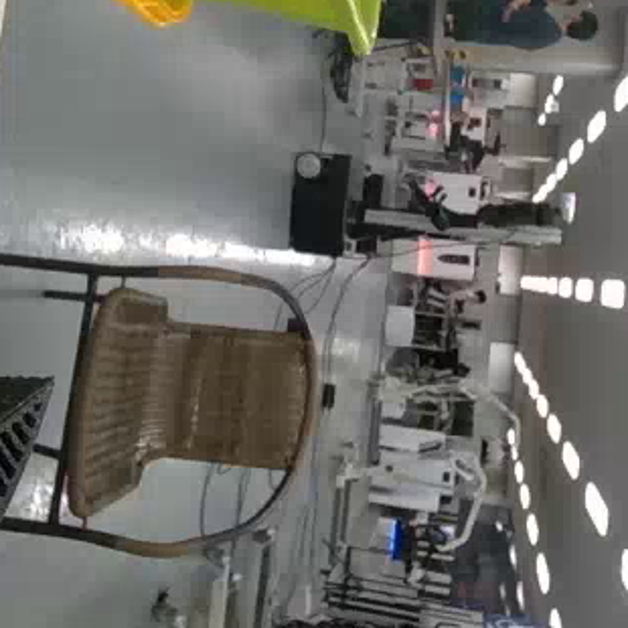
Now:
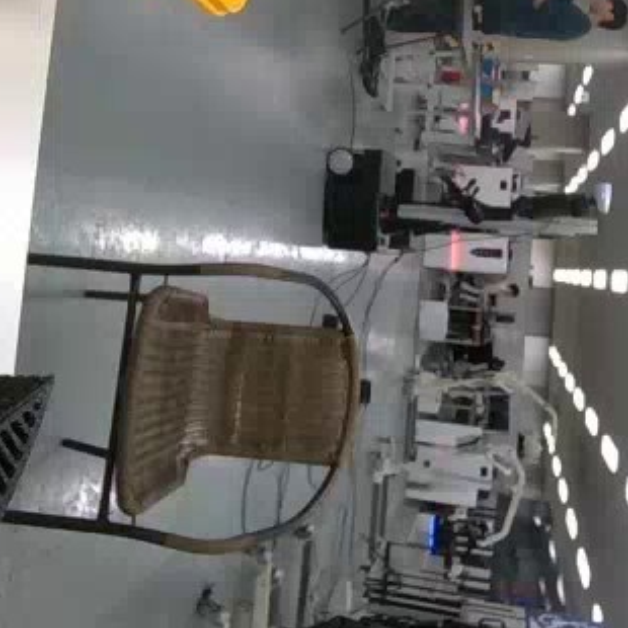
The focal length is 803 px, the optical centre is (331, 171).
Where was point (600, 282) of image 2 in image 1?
[566, 290]
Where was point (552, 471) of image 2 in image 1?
[514, 476]
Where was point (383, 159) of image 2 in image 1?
[352, 164]
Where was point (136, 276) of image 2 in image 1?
[94, 277]
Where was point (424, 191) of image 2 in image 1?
[393, 197]
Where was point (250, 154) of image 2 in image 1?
[217, 157]
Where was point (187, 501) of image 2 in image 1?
[141, 503]
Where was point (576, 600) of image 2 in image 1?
[534, 605]
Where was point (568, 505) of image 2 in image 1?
[529, 511]
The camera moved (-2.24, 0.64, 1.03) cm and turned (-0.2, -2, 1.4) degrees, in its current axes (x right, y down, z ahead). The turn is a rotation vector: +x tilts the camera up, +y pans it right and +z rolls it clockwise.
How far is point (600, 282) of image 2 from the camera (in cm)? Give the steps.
Match in image 1: (566, 290)
Lens distortion: small
Without the rotation = (566, 290) rotated by (0.2, 2, -1.4) degrees = (599, 282)
Disparity in x = 599 - 600 = -1 px, too small to triangulate
Estimated depth ~ 796.8 cm
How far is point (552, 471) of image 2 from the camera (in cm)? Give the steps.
Match in image 1: (514, 476)
Lens distortion: small
Without the rotation = (514, 476) rotated by (0.2, 2, -1.4) degrees = (551, 471)
Disparity in x = 551 - 552 = -1 px, too small to triangulate
Estimated depth ~ 885.1 cm
